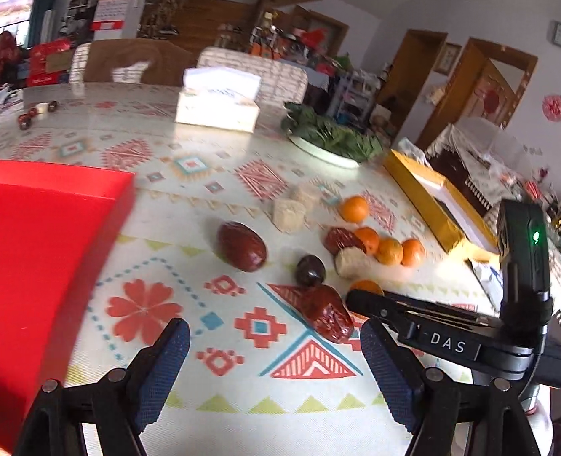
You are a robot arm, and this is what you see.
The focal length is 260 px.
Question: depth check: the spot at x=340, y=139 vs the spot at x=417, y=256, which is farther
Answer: spot at x=340, y=139

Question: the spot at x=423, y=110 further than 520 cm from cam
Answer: No.

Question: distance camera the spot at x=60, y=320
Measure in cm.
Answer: 9.9

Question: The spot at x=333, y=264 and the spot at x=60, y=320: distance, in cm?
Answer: 23.5

